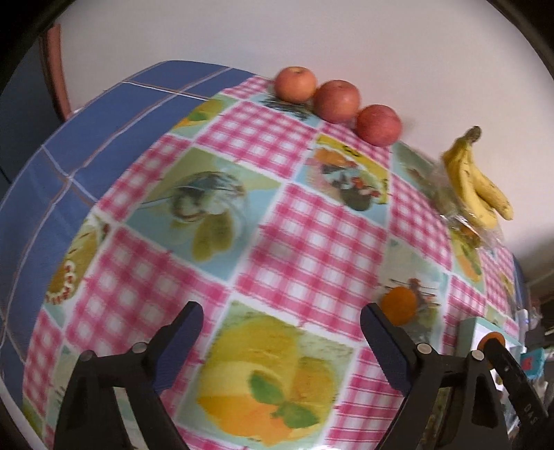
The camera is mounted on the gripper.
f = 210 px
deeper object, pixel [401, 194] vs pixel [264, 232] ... Pixel [401, 194]
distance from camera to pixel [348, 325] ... 6.6in
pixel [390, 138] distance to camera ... 10.6in
